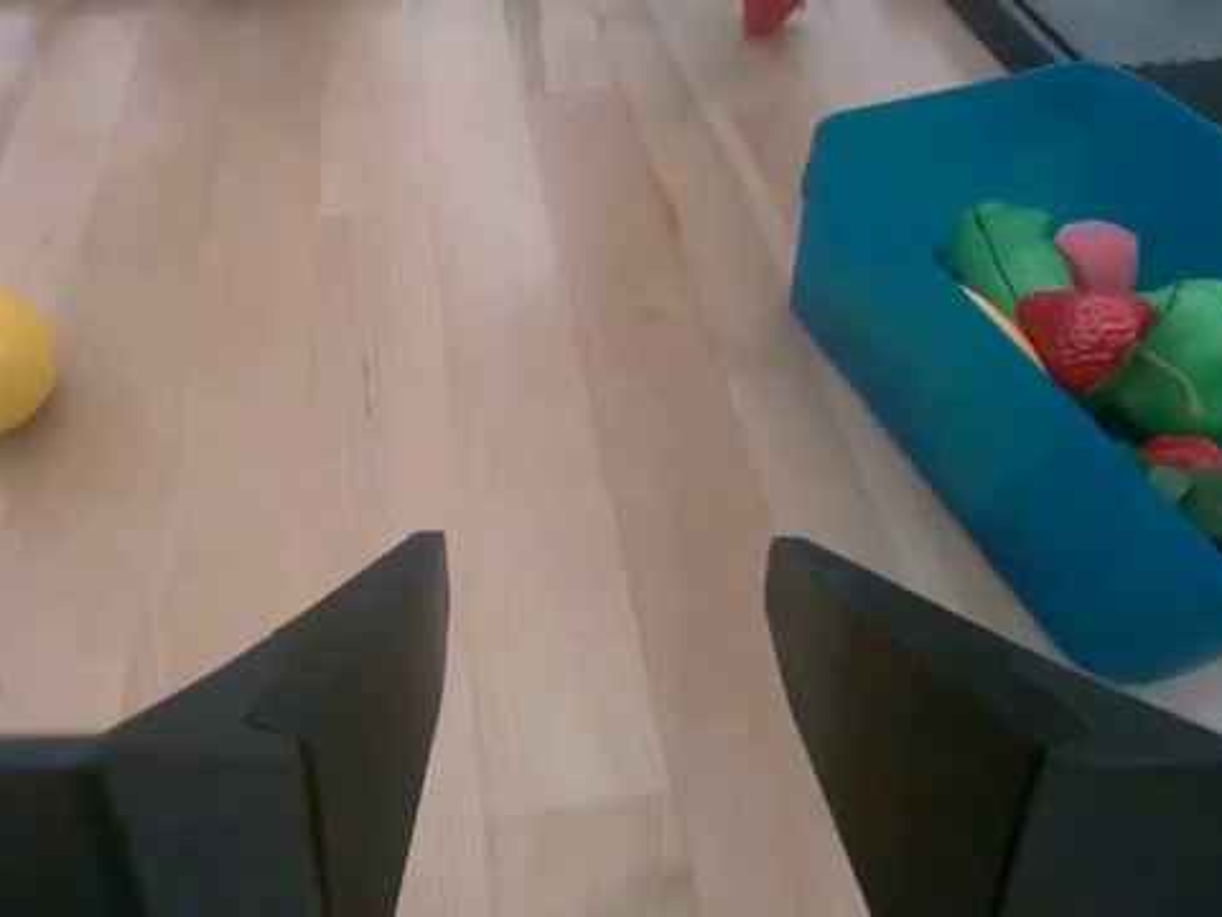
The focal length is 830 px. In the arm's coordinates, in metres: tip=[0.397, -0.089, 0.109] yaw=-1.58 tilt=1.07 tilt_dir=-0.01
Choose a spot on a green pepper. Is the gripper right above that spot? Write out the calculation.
Green pepper: pixel (1213, 352)
Spot straight below the gripper: (560, 851)
Error right in the image: about 0.187 m
Error up in the image: about 0.119 m
Image right, in the arm's axes = (cos(yaw), sin(yaw)) = (cos(-1.58), sin(-1.58)) = (-0.009, -1.000)
Image up, in the arm's axes = (-sin(yaw), cos(yaw)) = (1.000, -0.009)
Move = error right * image right + error up * image up = 0.187 * (-0.009, -1.000) + 0.119 * (1.000, -0.009) = (0.117, -0.188) m
New position = tip + move = (0.397, -0.089) + (0.117, -0.188) = (0.514, -0.277) m
Length of the move = sqrt(0.117^2 + (-0.188)^2) = 0.221 m
Lined up (within 0.02 m)? 0.221 >= 0.02, so no
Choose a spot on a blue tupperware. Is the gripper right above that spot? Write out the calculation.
Blue tupperware: pixel (983, 383)
Spot straight below the gripper: (560, 851)
Error right in the image: about 0.114 m
Error up in the image: about 0.103 m
Image right, in the arm's axes = (cos(yaw), sin(yaw)) = (cos(-1.58), sin(-1.58)) = (-0.009, -1.000)
Image up, in the arm's axes = (-sin(yaw), cos(yaw)) = (1.000, -0.009)
Move = error right * image right + error up * image up = 0.114 * (-0.009, -1.000) + 0.103 * (1.000, -0.009) = (0.102, -0.115) m
New position = tip + move = (0.397, -0.089) + (0.102, -0.115) = (0.499, -0.204) m
Length of the move = sqrt(0.102^2 + (-0.115)^2) = 0.154 m
Lined up (within 0.02 m)? 0.154 >= 0.02, so no
